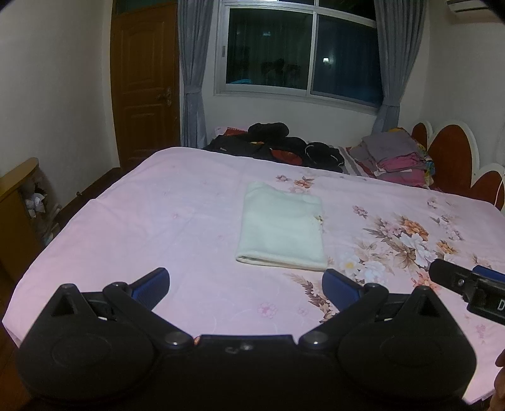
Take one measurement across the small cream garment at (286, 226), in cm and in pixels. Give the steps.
Real span ~ 17.7 cm
Opposite edges: (241, 221), (322, 230)
Span in pixels = sqrt((322 - 241)**2 + (230 - 221)**2) = 81 px
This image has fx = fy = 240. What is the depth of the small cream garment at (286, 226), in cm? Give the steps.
Depth = focal length * real span / span in pixels = 240 * 17.7 / 81 = 52.4 cm
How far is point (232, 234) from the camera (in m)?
0.511
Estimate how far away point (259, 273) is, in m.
0.422
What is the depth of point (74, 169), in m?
1.906
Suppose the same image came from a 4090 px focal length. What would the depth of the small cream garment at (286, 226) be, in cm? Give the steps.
Depth = focal length * real span / span in pixels = 4090 * 17.7 / 81 = 893.7 cm
